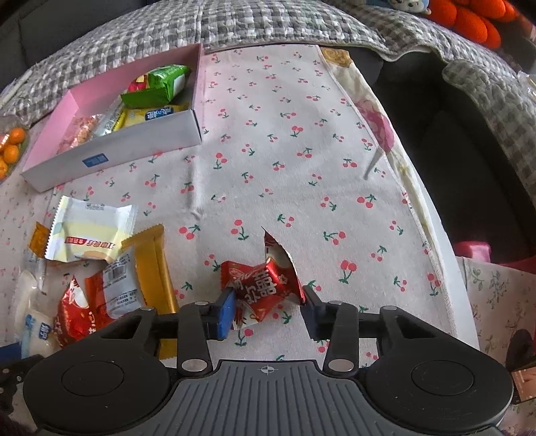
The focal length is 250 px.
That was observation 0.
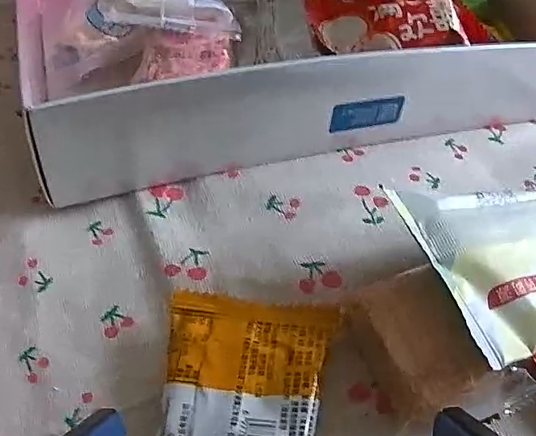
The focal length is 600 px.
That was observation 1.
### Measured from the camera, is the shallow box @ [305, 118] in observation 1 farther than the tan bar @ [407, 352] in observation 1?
yes

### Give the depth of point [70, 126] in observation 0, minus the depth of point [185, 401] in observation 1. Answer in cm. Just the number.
13.3

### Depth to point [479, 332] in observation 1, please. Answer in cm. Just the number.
15.3

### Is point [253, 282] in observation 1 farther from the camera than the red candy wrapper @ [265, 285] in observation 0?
yes

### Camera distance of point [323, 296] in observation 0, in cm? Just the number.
17.1

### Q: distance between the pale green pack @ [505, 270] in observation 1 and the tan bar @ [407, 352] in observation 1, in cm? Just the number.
4.1

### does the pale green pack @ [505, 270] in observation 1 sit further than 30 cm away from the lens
no

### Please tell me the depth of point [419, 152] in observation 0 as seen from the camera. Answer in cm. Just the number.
50.5

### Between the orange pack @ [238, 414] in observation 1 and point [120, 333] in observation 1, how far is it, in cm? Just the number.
5.3

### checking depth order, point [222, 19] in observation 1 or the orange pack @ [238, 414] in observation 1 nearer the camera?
orange pack @ [238, 414] in observation 1

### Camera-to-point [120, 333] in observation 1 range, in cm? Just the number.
18.2

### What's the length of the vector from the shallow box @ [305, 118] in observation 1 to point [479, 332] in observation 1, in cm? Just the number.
10.6

